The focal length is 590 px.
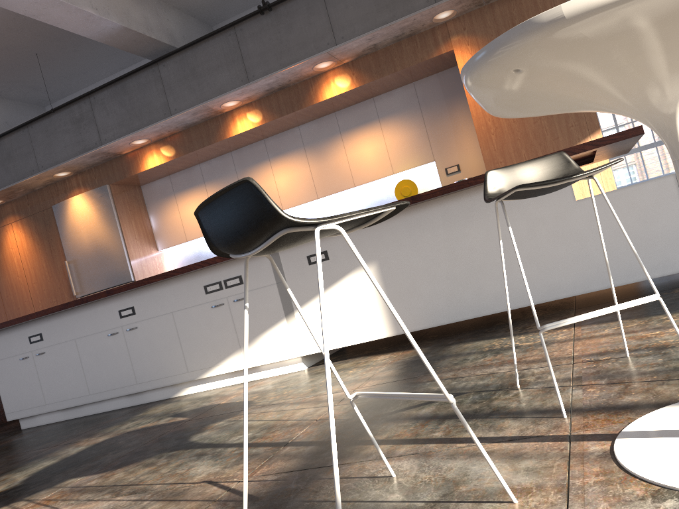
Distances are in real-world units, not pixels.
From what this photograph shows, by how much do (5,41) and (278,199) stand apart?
3.35m

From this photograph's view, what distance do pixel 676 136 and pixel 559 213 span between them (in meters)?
2.27

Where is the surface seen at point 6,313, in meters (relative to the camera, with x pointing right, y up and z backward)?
(-4.92, -0.64, -8.09)

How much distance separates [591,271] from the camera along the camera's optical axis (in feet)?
11.5

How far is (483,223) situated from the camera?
368cm

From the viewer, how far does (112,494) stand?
90.3 inches

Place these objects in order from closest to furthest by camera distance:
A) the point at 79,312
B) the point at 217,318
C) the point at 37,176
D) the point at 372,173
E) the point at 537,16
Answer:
1. the point at 537,16
2. the point at 217,318
3. the point at 79,312
4. the point at 372,173
5. the point at 37,176

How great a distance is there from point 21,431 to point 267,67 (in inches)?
160

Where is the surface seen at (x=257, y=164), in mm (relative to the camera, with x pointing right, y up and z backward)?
(-1308, 1255, -7177)

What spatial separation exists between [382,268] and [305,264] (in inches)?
22.4

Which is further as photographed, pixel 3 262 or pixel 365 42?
pixel 3 262

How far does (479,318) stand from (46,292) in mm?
6081

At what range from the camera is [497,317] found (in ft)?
14.1

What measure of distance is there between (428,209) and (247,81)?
3090 millimetres

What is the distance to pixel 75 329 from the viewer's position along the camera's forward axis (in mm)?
4907

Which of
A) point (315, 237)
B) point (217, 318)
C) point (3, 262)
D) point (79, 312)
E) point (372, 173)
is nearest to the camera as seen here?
point (315, 237)

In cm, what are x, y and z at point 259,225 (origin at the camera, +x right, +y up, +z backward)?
(-21, 8, -118)

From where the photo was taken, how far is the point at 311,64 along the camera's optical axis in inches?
232

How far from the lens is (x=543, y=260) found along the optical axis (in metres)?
3.58

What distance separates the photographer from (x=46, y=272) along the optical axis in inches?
306

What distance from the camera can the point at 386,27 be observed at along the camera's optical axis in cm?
546

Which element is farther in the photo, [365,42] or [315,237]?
[365,42]

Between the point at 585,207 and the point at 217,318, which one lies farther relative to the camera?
the point at 217,318
